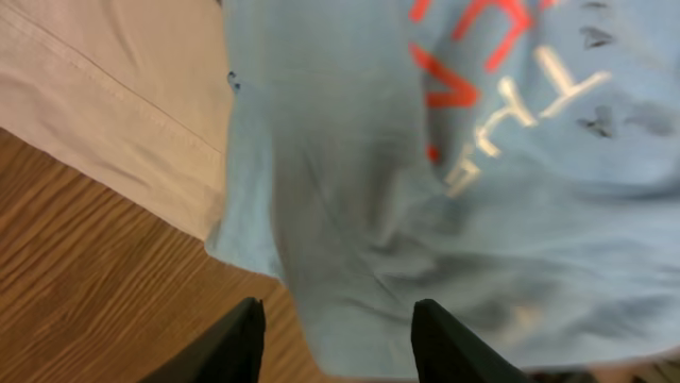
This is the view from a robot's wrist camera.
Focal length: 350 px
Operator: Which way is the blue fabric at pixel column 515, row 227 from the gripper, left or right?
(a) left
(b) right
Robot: b
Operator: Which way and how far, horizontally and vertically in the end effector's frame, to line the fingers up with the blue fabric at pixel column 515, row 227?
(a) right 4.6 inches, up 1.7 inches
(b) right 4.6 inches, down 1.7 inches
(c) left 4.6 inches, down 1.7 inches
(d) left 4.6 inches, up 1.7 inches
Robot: b
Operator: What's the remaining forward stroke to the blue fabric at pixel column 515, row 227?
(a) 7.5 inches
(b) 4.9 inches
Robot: b
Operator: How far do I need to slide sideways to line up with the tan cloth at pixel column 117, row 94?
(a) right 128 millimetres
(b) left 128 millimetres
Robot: b
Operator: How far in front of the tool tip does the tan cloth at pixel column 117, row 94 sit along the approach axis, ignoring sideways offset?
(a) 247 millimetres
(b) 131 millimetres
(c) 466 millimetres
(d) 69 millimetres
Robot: b
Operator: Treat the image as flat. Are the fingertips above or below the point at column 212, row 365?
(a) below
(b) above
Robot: b
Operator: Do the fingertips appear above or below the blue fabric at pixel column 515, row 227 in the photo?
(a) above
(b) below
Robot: b
